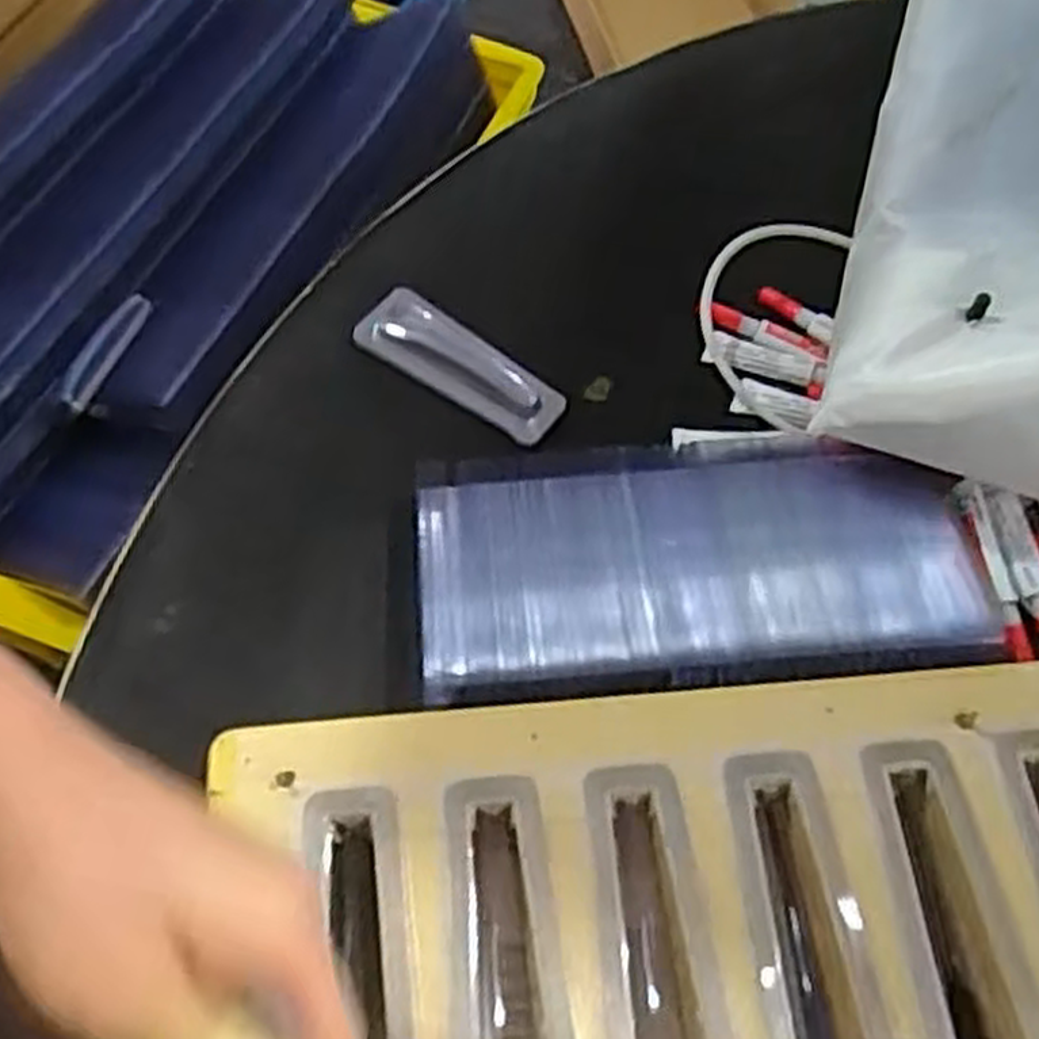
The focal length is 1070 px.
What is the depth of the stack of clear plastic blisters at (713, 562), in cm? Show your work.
Edge pixels: (415, 596), (973, 546)
True size: about 23.4 cm
Size in pixels = sqrt((973 - 415)^2 + (596 - 546)^2) = 560 px
Depth = focal length * true size / size in pixels = 1070 * 23.4 / 560 = 44.7 cm
